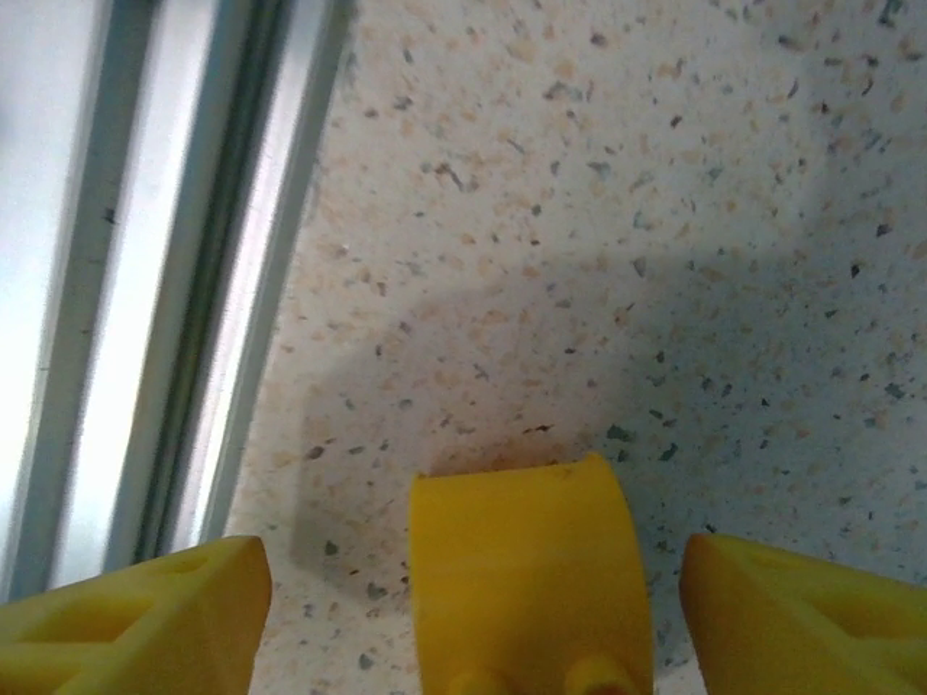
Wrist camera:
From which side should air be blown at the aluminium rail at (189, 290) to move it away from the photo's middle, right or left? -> Right.
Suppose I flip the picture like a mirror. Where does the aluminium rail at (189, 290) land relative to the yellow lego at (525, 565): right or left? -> Right.
